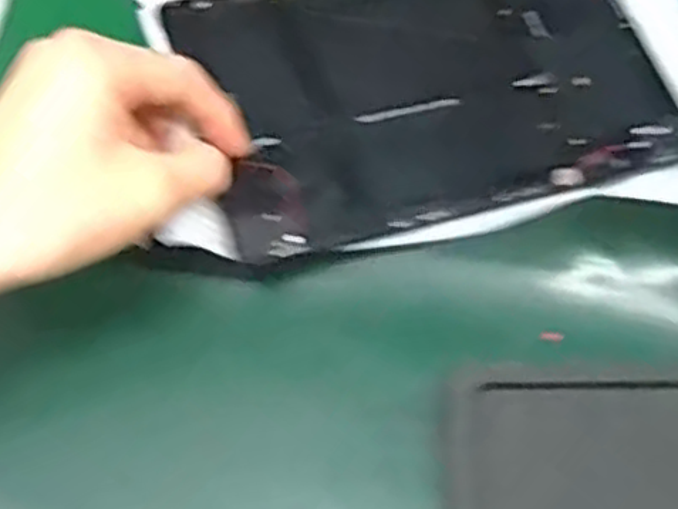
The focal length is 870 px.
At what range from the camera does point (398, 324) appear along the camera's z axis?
40.9cm

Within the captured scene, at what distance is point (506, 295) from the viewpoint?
405 mm

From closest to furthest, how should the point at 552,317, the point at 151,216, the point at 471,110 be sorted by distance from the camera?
the point at 151,216 < the point at 552,317 < the point at 471,110

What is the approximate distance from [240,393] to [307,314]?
1.96 inches

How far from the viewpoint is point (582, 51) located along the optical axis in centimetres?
46.0

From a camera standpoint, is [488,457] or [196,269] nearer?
[488,457]

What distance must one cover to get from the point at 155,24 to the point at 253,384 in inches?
7.28

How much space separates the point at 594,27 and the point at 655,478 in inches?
9.44

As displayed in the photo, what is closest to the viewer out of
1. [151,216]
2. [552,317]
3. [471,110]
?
[151,216]

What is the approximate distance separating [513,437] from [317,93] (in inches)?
7.48

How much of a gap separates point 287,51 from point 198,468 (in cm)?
21.0

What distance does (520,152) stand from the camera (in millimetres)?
429

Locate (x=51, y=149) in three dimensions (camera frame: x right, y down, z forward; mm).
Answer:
(-105, -38, 327)

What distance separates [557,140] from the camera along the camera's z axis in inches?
17.05

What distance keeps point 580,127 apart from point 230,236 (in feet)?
0.602

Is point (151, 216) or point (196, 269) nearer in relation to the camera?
point (151, 216)

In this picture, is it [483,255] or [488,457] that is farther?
[483,255]

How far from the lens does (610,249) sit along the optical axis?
0.411 m

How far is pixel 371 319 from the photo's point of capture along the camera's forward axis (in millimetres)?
411

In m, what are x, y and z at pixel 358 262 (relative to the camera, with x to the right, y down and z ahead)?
(0.010, 0.004, 0.413)

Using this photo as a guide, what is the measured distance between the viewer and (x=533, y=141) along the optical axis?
0.432 meters

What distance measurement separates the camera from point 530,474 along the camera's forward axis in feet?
1.188

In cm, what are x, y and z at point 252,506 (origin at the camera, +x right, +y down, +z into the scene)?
(-4.2, 12.1, 40.9)
